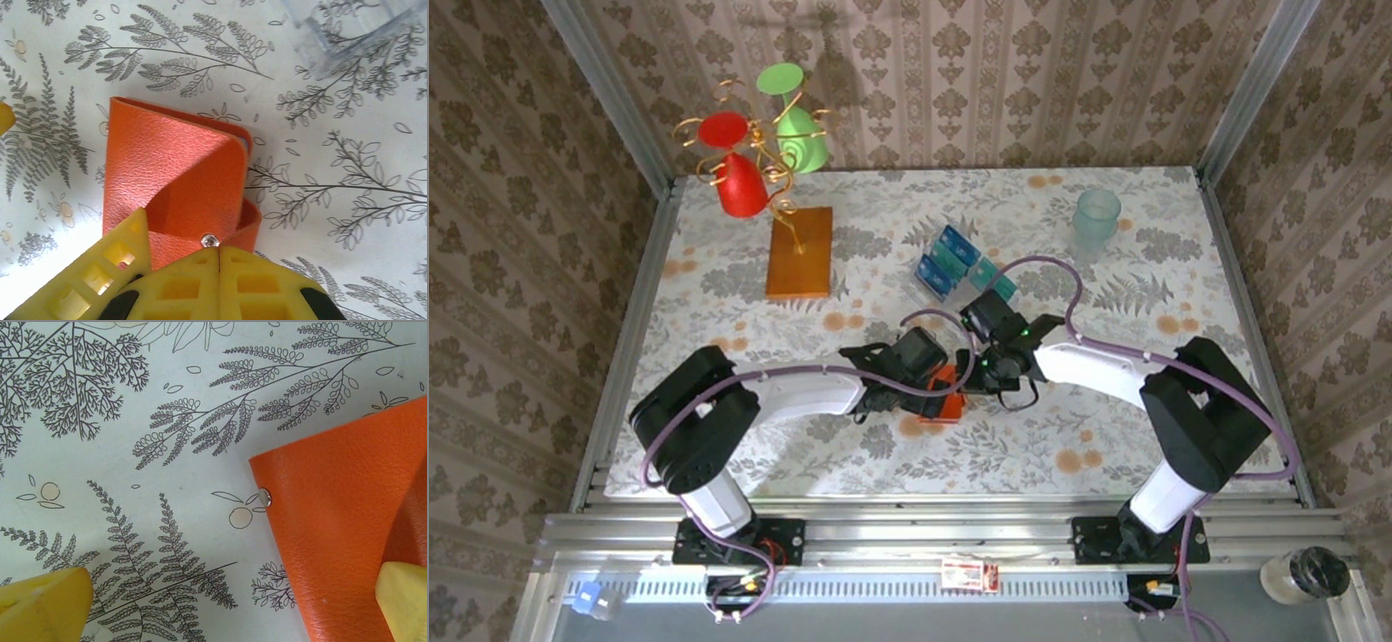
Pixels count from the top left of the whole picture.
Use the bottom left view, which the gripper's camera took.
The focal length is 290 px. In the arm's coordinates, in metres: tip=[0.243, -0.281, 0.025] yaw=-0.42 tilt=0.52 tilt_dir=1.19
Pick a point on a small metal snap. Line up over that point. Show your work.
Small metal snap: pixel (265, 494)
Going straight down, the gripper lands at: (235, 569)
Offset right in the picture: about 0.011 m
Offset up in the picture: about 0.028 m
Picture right, in the arm's axes = (cos(yaw), sin(yaw)) = (cos(-0.42), sin(-0.42)) = (0.913, -0.408)
Picture up, in the arm's axes = (-sin(yaw), cos(yaw)) = (0.408, 0.913)
Move = offset right * picture right + offset up * picture up = 0.011 * (0.913, -0.408) + 0.028 * (0.408, 0.913) = (0.021, 0.021) m
Goal = tip + move = (0.243, -0.281) + (0.021, 0.021) = (0.264, -0.260) m
Distance to move = sqrt(0.021^2 + 0.021^2) = 0.030 m
Lined up before the move (within 0.02 m)? 0.030 >= 0.02, so no
